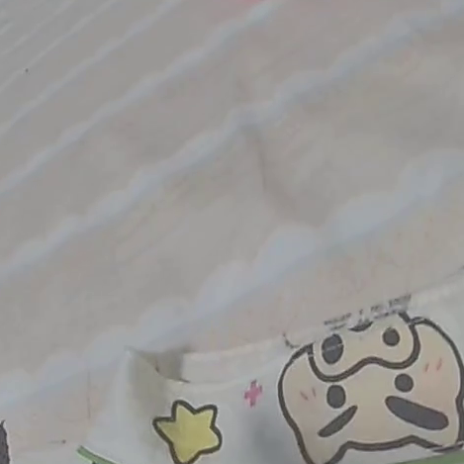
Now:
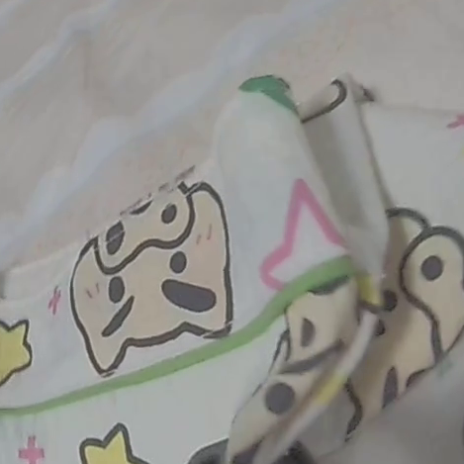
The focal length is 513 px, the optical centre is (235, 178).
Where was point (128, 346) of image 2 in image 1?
[347, 448]
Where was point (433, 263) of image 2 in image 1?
out of view
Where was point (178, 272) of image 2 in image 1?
[404, 391]
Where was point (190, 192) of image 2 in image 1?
[413, 323]
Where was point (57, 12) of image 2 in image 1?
[217, 100]
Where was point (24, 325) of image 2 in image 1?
[211, 410]
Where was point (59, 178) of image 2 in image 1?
[239, 274]
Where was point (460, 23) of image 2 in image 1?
out of view
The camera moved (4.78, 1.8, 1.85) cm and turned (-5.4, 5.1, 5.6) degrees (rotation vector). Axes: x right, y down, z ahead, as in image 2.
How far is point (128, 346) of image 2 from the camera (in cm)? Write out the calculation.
Match in image 1: (347, 448)
Lens distortion: too large to triangulate
Depth by eye ≈ 11.1 cm
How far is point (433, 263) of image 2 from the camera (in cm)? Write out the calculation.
Match in image 1: out of view, so can't triangulate
Depth by eye ≈ 9.3 cm
